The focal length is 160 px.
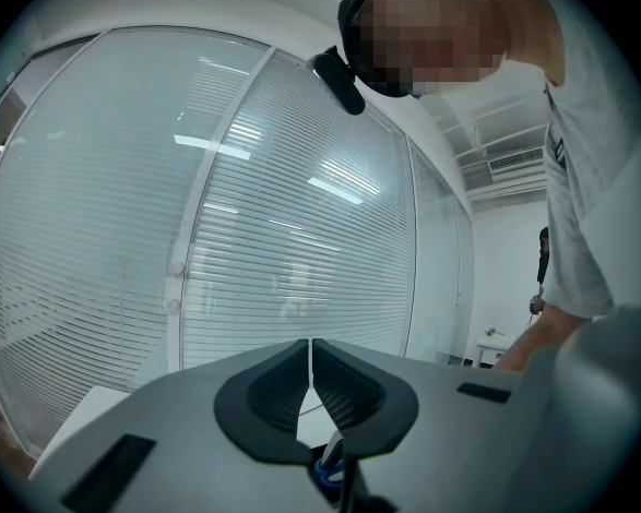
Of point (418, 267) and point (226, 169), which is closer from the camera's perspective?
point (226, 169)

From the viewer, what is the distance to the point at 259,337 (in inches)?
18.14

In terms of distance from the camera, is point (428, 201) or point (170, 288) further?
point (428, 201)

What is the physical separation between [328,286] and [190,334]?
47.4 cm

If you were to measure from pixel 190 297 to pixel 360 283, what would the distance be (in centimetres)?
61.8

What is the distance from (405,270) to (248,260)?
81.9 centimetres

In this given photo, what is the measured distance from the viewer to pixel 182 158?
34.9 centimetres

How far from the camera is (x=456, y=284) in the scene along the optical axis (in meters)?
1.466

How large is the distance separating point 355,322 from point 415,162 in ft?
4.079

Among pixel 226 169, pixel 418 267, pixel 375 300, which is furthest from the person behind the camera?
pixel 418 267

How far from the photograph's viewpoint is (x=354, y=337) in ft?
2.152

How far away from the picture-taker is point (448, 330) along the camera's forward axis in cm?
132.3

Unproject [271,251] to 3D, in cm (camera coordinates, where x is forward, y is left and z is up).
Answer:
(50.1, 15.4, 1.6)

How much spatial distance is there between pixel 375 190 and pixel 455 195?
5.762 feet

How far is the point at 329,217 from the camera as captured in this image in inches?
24.57

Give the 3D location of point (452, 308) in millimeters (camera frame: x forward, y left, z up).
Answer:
(1379, -1338, -509)

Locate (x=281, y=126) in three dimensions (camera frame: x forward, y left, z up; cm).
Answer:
(53.4, 14.5, 50.8)

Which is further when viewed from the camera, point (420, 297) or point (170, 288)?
point (420, 297)

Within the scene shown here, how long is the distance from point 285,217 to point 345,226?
25.5cm

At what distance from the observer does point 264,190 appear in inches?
19.53

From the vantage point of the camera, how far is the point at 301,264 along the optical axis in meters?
0.555

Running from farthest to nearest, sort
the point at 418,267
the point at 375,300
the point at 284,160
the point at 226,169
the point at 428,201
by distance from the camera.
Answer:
the point at 428,201
the point at 418,267
the point at 375,300
the point at 284,160
the point at 226,169

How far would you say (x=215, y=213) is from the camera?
413 mm
